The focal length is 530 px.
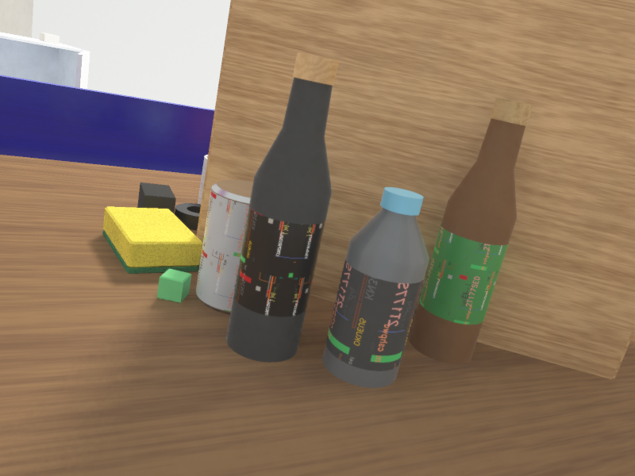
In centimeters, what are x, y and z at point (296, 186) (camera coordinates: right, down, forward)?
(-1.5, -3.6, 37.8)

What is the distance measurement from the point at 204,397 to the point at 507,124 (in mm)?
314

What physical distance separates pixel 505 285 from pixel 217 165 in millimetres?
311

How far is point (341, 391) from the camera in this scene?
401 mm

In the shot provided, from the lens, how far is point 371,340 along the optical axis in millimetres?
401

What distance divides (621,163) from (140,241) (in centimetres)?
44.6

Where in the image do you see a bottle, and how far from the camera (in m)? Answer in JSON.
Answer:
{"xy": [378, 293], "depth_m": 0.391}

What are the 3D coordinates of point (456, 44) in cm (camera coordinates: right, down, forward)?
(12.3, -17.2, 47.4)

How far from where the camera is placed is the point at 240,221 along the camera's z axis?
1.487 ft

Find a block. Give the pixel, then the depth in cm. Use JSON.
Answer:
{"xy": [174, 285], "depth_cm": 47.8}

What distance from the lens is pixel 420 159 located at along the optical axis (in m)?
0.51

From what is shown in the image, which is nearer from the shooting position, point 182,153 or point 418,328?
point 418,328

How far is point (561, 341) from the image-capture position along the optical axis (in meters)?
0.52

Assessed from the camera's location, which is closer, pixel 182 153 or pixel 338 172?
pixel 338 172

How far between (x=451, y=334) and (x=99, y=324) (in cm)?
29.4

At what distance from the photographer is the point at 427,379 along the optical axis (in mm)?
444

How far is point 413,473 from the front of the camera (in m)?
0.33

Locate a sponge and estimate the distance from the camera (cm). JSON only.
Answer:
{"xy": [151, 240], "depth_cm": 52.5}

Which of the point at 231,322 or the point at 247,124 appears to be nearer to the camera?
the point at 231,322

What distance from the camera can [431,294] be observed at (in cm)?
47.7
